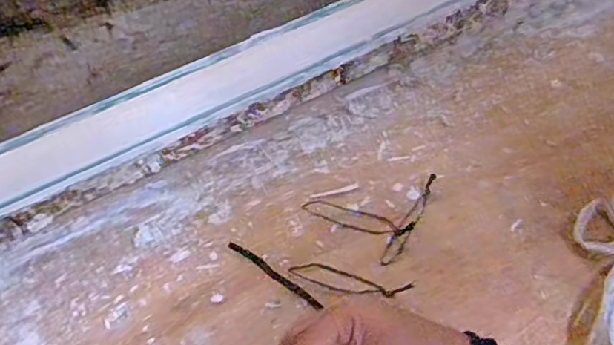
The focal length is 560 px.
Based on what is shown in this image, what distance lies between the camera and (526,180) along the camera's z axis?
55.7 centimetres

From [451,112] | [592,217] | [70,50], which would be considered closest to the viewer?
[592,217]

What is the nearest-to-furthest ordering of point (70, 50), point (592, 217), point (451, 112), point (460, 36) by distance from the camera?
1. point (592, 217)
2. point (451, 112)
3. point (460, 36)
4. point (70, 50)

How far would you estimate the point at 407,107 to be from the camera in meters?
0.655

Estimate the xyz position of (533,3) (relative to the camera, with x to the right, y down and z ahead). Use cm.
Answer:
(30.6, -22.9, 73.0)

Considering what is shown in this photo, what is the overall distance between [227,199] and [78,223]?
155mm

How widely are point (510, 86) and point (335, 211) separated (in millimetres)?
275

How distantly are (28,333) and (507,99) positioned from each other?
549 millimetres

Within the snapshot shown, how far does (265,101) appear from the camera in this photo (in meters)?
0.637

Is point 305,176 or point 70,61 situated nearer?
point 305,176

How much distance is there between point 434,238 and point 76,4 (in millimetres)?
2256

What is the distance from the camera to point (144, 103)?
67.4cm

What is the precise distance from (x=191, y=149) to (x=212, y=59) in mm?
123

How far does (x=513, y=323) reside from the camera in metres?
0.466

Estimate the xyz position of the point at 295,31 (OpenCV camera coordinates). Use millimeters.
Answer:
(-14, -179, 713)

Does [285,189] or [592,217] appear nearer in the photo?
[592,217]

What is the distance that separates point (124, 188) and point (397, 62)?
13.96 inches

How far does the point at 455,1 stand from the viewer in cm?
70.1

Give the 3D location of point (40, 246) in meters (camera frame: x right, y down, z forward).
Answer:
(-0.267, 0.074, 0.595)

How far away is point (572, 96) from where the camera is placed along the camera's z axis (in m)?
0.627

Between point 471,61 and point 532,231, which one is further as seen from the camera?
point 471,61

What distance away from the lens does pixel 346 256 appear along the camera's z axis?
0.530 m

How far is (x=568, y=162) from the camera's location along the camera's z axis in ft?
1.848
